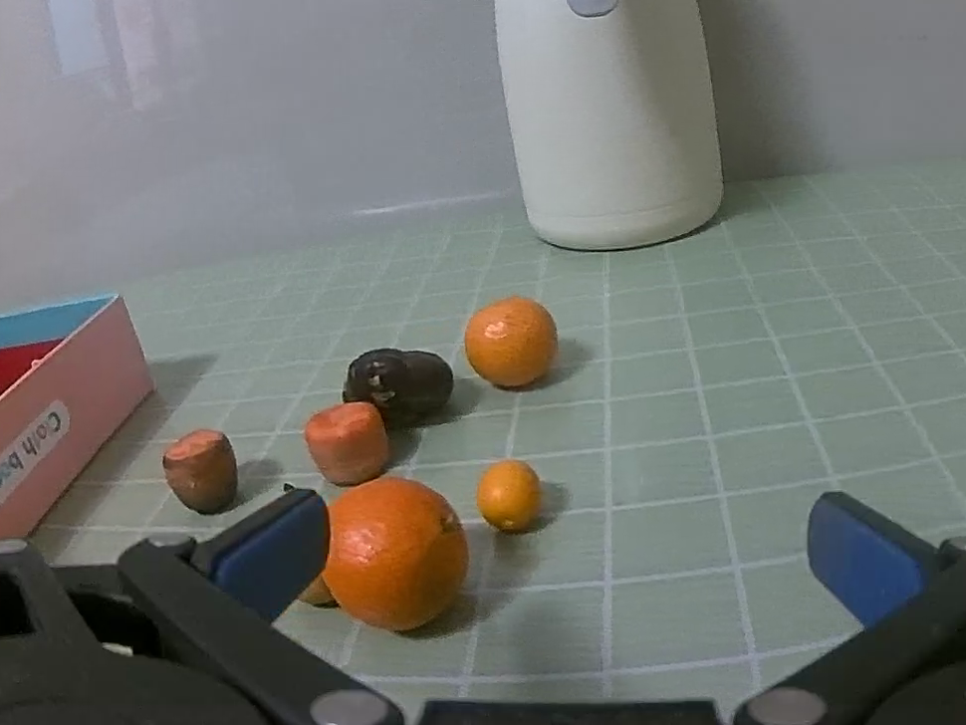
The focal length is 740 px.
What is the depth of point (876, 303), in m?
0.32
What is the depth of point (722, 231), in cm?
43.7
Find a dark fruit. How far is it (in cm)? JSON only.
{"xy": [400, 383], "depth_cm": 27.7}
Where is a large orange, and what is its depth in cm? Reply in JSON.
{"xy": [395, 553], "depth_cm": 17.6}
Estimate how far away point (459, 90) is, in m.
0.53
